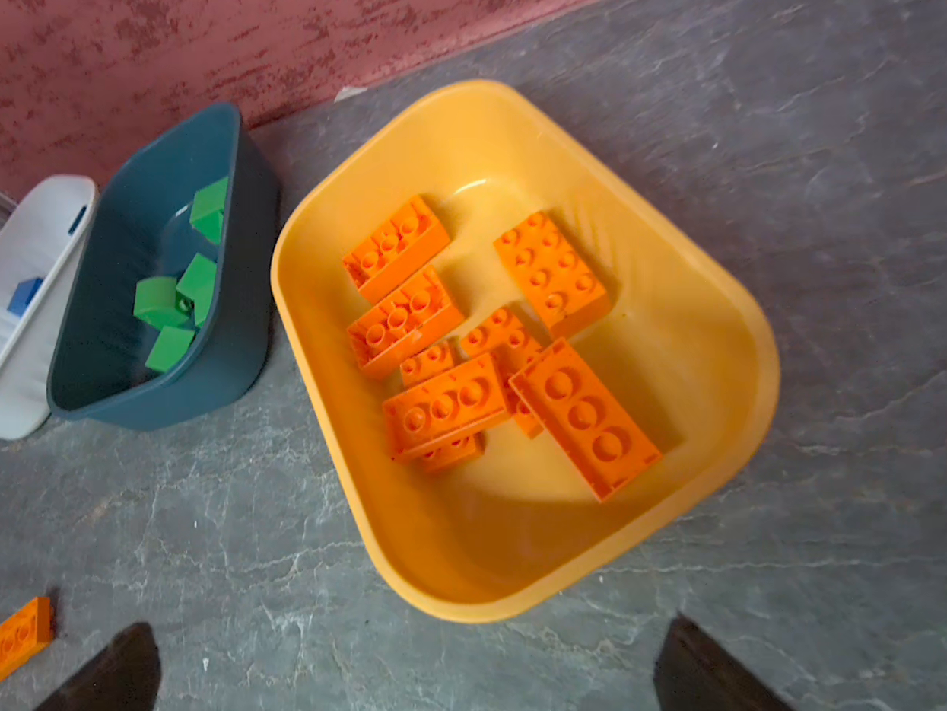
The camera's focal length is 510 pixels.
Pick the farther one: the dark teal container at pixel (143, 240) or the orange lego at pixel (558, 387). The dark teal container, it's more distant.
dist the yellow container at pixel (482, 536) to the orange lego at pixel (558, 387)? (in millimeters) 76 mm or so.
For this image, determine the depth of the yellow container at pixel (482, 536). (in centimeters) Its depth is about 24.7 cm.
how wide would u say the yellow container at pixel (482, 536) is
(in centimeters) I'd say 16.2 cm.
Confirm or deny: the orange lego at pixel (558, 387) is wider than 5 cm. No.
